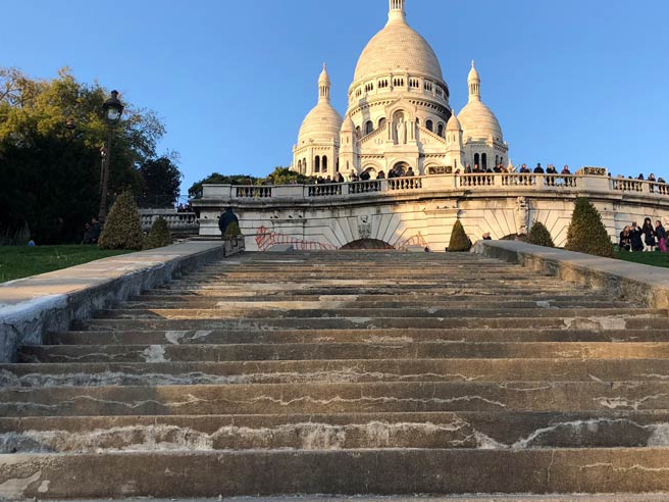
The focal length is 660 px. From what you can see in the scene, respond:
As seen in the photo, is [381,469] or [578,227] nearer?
[381,469]

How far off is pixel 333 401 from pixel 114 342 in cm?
232

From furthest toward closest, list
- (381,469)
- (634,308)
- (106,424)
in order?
(634,308) → (106,424) → (381,469)

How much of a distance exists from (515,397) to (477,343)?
2.98ft

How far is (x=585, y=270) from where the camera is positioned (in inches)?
300

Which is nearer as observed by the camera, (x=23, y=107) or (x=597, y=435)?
(x=597, y=435)

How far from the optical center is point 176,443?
11.0 feet

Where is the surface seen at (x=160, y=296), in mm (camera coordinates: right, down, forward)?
(-1874, 490, 7349)

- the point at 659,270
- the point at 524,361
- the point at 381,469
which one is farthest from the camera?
the point at 659,270

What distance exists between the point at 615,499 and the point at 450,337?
2594 millimetres

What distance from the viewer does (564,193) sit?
2376 cm

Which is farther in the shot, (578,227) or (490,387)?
(578,227)

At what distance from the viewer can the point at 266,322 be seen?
5.65 metres

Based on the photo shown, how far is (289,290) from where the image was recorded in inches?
295

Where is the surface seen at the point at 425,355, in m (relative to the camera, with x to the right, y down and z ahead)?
(0.65, 0.74, 4.62)

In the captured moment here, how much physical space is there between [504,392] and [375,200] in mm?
21948

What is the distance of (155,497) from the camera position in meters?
2.88

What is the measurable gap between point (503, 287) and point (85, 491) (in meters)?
5.82

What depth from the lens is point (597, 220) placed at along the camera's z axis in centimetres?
1389

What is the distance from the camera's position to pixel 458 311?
19.7 feet

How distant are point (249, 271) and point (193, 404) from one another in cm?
611

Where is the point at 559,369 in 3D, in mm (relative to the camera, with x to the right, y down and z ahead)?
(1457, 770, 4177)

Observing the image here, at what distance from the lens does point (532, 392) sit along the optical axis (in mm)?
3743
